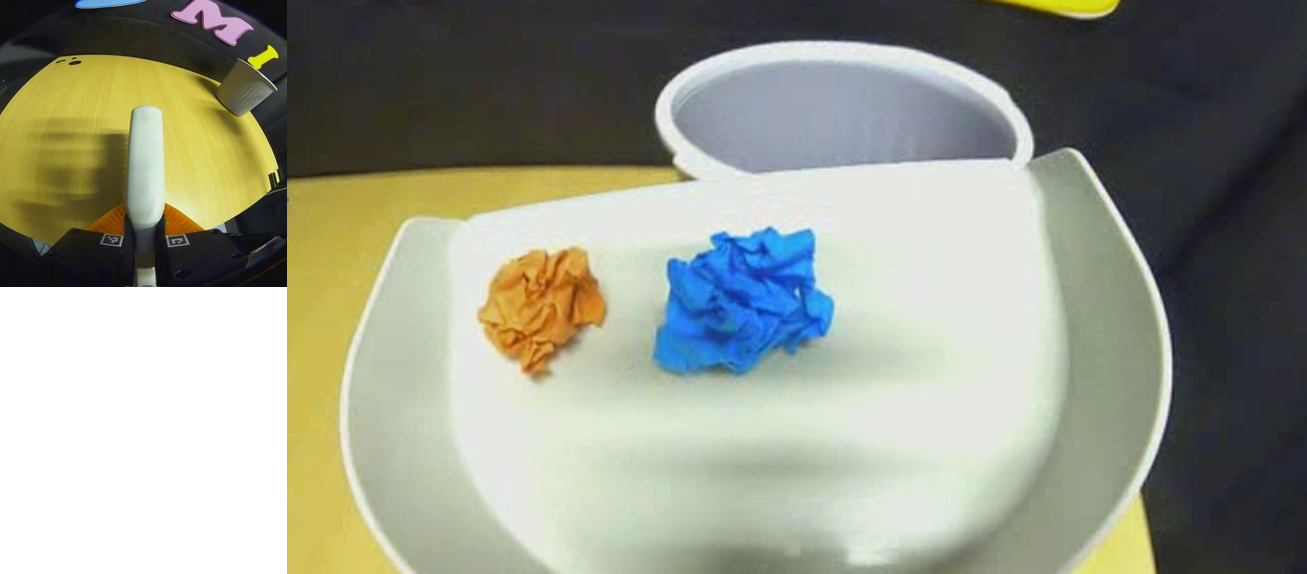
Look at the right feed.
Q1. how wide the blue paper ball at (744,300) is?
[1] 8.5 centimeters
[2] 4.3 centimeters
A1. [2] 4.3 centimeters

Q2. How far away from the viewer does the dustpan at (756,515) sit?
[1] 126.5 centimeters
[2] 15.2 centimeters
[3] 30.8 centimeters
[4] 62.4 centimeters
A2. [2] 15.2 centimeters

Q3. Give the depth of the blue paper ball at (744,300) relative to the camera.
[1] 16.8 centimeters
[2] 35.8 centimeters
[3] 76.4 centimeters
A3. [1] 16.8 centimeters

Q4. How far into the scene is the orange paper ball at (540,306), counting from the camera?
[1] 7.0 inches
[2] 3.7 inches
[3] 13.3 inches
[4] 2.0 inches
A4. [1] 7.0 inches

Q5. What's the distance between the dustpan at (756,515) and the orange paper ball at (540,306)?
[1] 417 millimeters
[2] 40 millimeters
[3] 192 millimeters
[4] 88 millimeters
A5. [4] 88 millimeters

